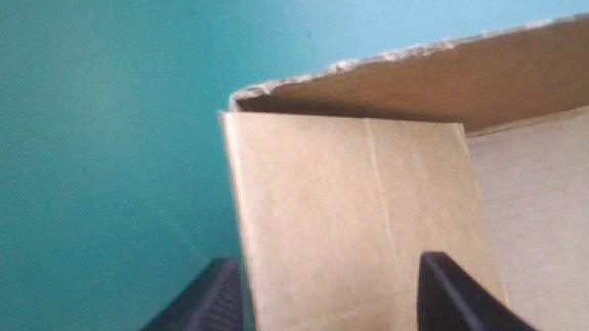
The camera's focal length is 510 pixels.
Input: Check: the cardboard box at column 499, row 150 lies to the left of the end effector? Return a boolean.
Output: false
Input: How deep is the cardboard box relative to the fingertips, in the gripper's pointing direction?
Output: 102 millimetres
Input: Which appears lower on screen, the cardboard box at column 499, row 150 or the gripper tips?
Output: the gripper tips
